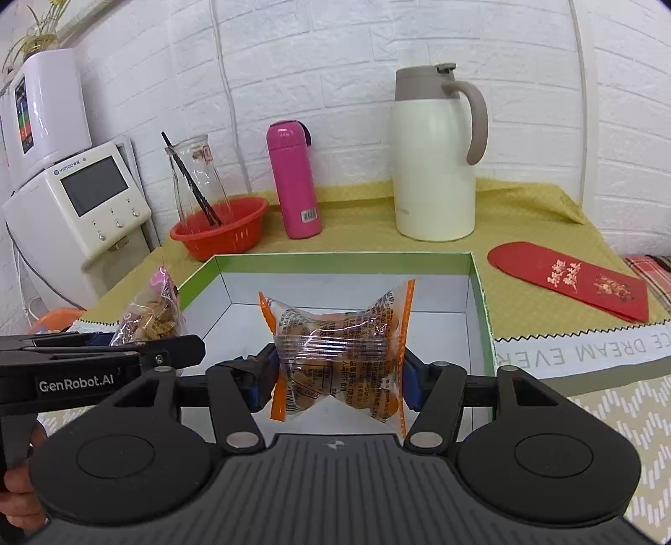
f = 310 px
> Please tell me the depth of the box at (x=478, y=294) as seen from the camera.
22.1cm
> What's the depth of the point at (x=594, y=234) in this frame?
39.6cm
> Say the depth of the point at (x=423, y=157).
40.1cm
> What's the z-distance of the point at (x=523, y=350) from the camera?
23.8cm
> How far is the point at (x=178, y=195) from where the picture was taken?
48.2cm
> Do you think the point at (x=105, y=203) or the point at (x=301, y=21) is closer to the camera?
the point at (x=301, y=21)
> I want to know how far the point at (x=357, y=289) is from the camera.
31.4cm
